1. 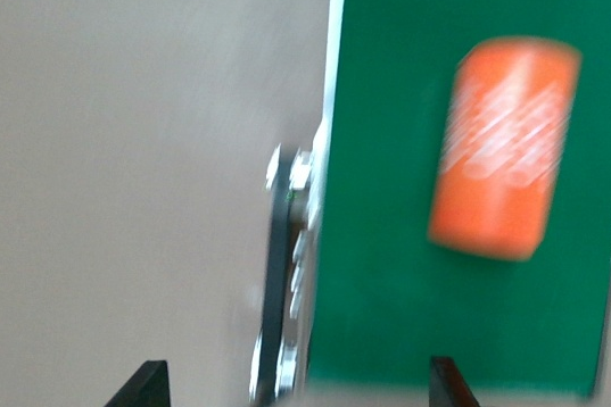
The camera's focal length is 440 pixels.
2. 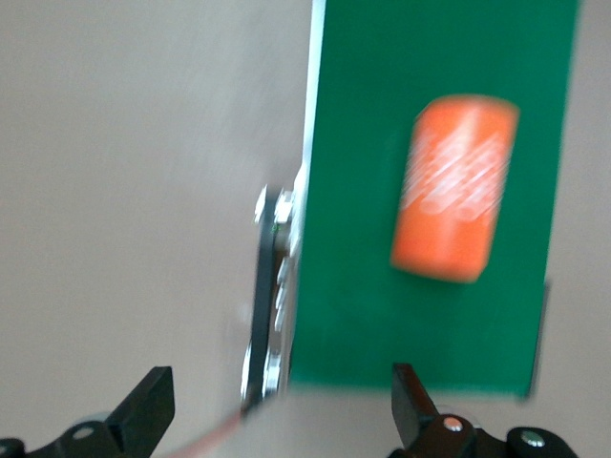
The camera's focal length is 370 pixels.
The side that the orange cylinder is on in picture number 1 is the right.
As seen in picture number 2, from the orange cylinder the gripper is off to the left.
